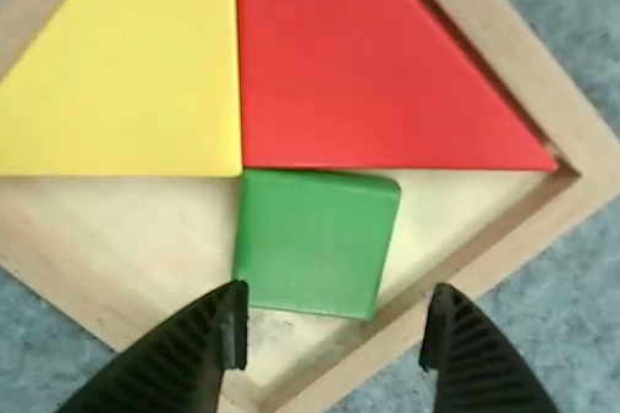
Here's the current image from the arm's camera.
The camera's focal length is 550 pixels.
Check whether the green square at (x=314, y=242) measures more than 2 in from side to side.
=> Nope.
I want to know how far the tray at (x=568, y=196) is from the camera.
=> 4.8 in.
